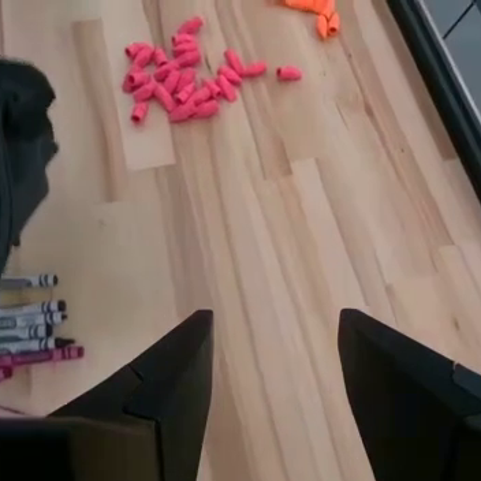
**Question:** Does 10 in of forward motion undershoot the maroon crayon located at (70, 353), in terms of where the gripper's fingertips end up?
**Answer:** no

**Question:** How should the gripper move sideways to get away from the maroon crayon located at (70, 353): to the left or to the right?
**Answer:** right

